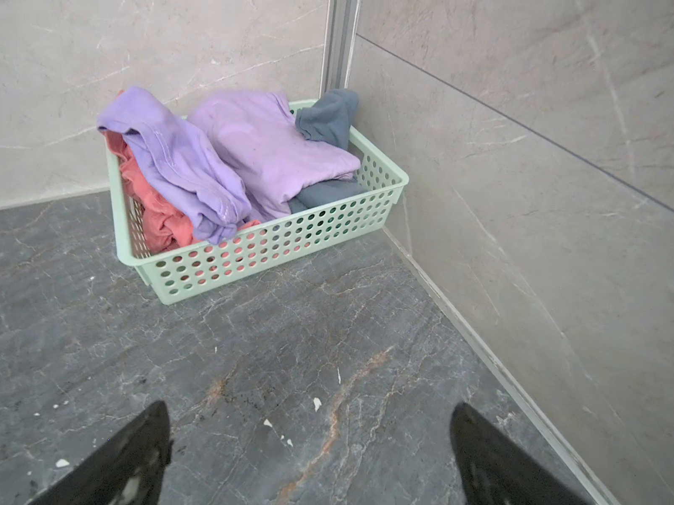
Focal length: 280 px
Prompt: Test item: indicate whether the pale green perforated plastic basket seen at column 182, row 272 is located left or right of the gripper.
Response: left

Prompt: How far does the arm still need to advance before the fingertips are even with the pale green perforated plastic basket? Report lengths in centimetres. Leave out the unit.
Response: 18.9

